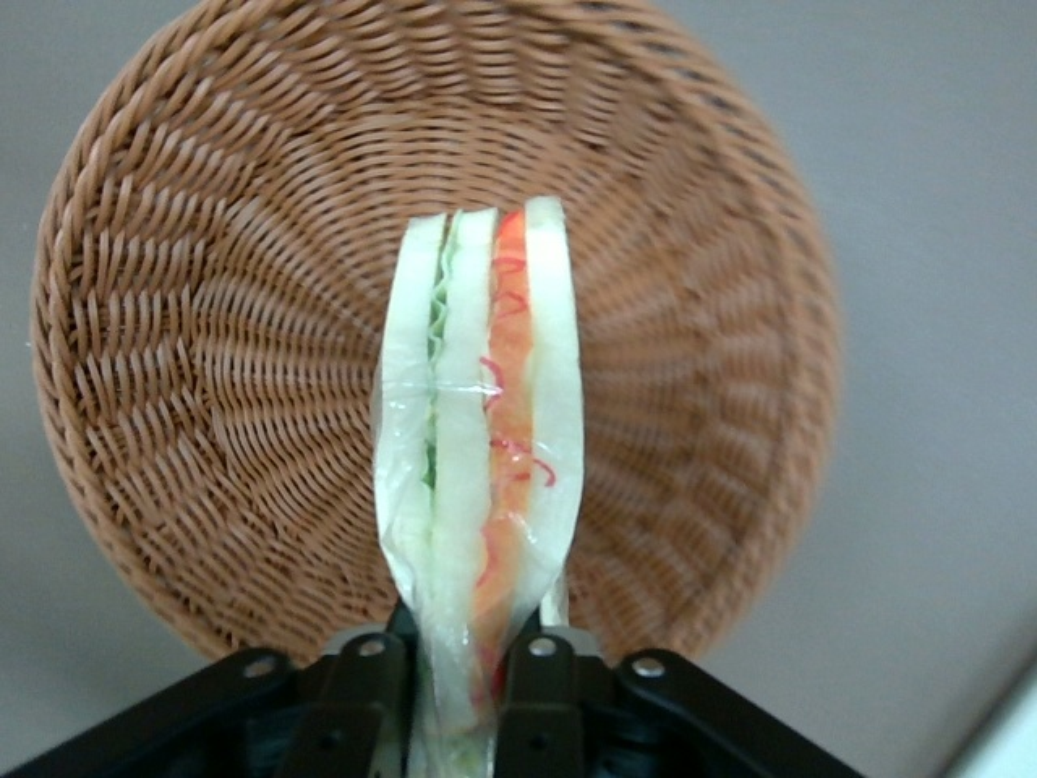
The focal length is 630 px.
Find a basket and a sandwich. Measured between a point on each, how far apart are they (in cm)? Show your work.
Basket: at (195, 323), depth ≈ 27.0 cm
Sandwich: at (480, 487), depth ≈ 13.6 cm
Difference in the image plane ≈ 14.2 cm
Depth difference = 27.0 − 13.6 = 13.4 cm
Straight-line distance = √(difference in the image plane² + depth difference²) = √(14.2² + 13.4²) = 19.5 cm
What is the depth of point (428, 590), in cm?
12.8
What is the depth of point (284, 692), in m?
0.108
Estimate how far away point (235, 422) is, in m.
0.278
